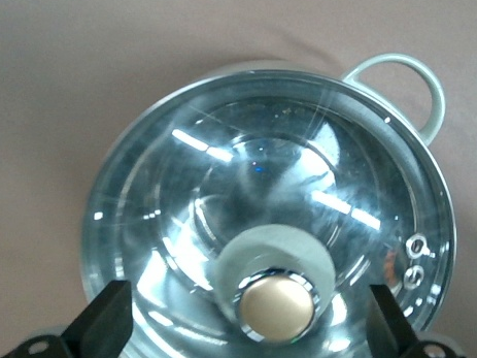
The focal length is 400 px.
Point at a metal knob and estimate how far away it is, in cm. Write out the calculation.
Position in the image: (275, 304)
Edge pixels: (247, 288), (307, 328)
Size in pixels = sqrt((307 - 247)^2 + (328 - 288)^2) = 72 px
Real size ≈ 3.8 cm
Depth = focal length * real size / size in pixels = 400 * 3.8 / 72 = 21.1 cm
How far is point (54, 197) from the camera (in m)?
0.381
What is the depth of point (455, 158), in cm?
39.0
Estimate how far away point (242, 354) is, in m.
0.279
